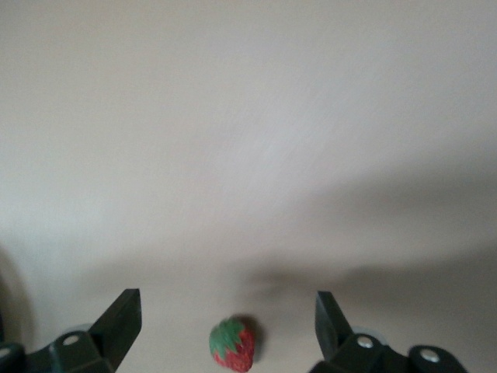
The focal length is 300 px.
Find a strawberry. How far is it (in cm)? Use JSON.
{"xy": [231, 341], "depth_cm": 21.7}
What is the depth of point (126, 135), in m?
0.26
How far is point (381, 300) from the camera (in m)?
0.20
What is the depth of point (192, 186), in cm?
24.0
